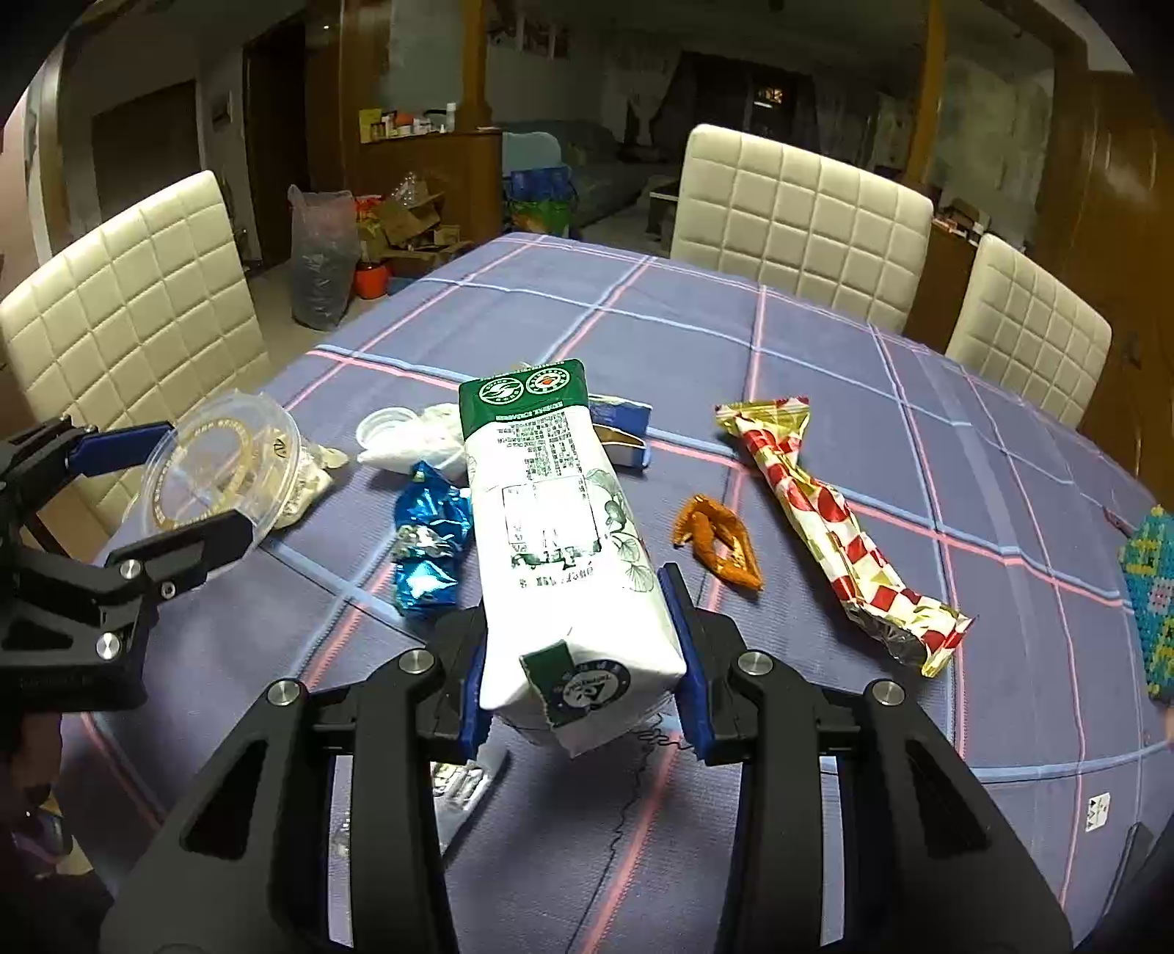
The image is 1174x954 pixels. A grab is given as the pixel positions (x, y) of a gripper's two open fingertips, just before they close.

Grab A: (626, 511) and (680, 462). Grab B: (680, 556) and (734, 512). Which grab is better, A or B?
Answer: B

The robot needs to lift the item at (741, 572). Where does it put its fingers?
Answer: [[675, 576], [745, 505]]

